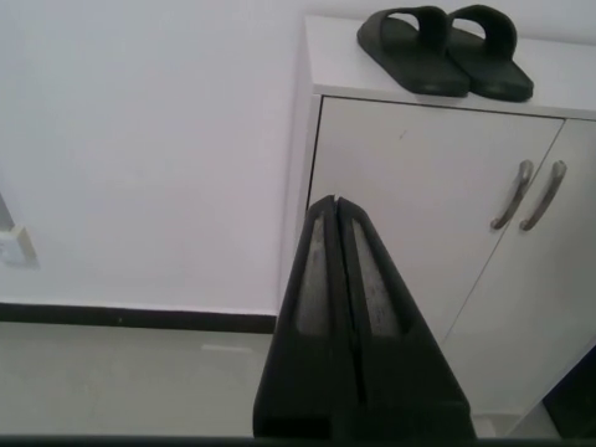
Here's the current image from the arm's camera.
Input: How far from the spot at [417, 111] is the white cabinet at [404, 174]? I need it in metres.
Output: roughly 0.066 metres
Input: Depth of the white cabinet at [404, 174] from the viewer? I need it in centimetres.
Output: That's 40.9 centimetres.
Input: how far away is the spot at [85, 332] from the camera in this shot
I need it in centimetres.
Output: It's roughly 89.4 centimetres from the lens.
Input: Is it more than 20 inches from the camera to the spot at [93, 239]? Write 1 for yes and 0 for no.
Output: 1
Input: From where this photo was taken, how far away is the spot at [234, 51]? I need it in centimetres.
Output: Close to 58.2 centimetres.
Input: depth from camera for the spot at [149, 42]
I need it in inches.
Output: The spot at [149, 42] sits about 22.6 inches away.
